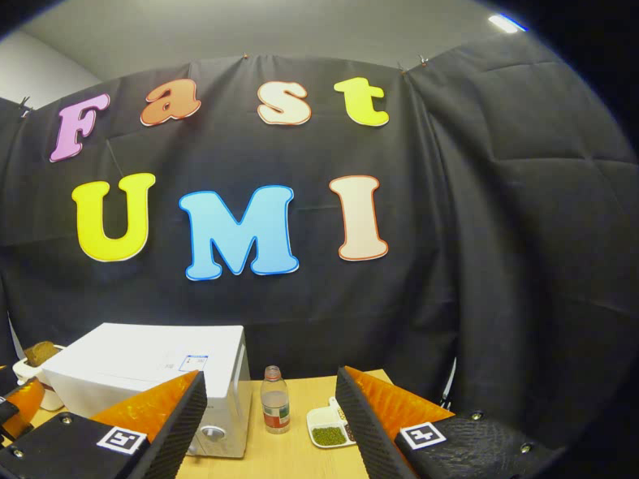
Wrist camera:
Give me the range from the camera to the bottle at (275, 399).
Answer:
0.411 metres
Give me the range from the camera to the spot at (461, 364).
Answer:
0.673 metres
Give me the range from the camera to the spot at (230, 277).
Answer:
0.714 metres
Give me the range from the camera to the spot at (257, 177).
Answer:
0.742 metres
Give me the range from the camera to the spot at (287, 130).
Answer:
0.767 metres
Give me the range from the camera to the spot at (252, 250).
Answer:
0.733 metres
